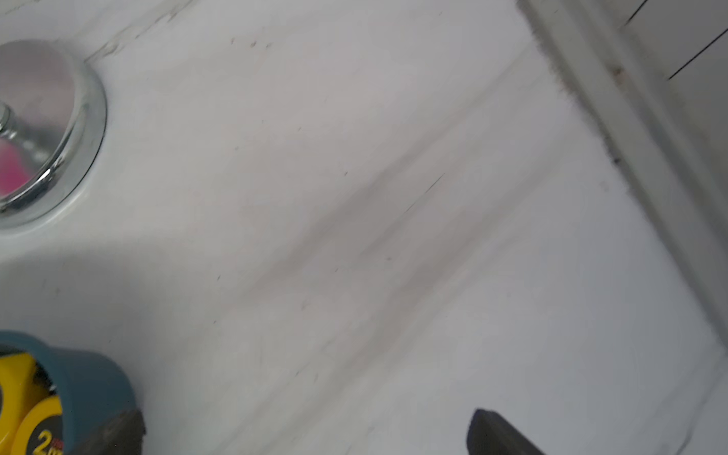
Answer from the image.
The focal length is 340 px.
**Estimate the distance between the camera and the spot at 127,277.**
Roughly 8.2 inches.

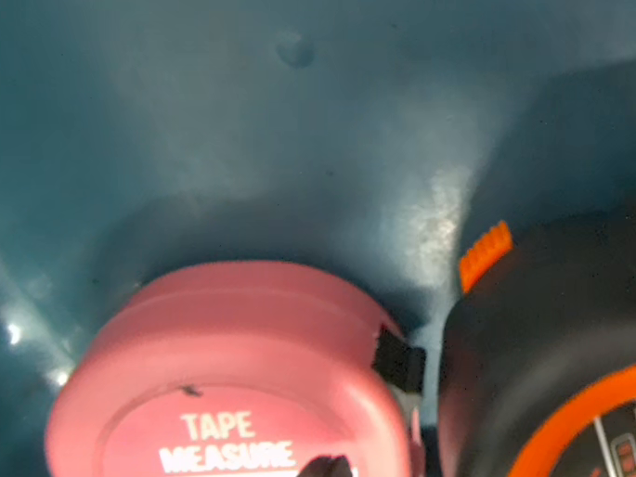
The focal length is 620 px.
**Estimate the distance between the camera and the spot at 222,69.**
Roughly 4.1 inches.

